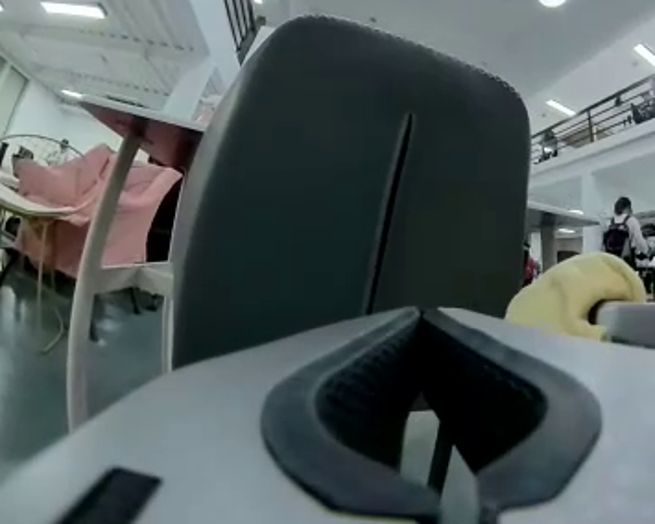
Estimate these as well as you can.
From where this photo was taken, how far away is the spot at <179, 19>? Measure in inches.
85.1 inches
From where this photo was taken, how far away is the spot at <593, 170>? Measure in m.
2.974 metres
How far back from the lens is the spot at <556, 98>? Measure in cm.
483.9 centimetres
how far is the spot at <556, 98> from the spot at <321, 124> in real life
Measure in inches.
337.2 inches
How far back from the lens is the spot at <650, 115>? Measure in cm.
188.4 centimetres
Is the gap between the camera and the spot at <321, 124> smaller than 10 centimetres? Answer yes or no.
No
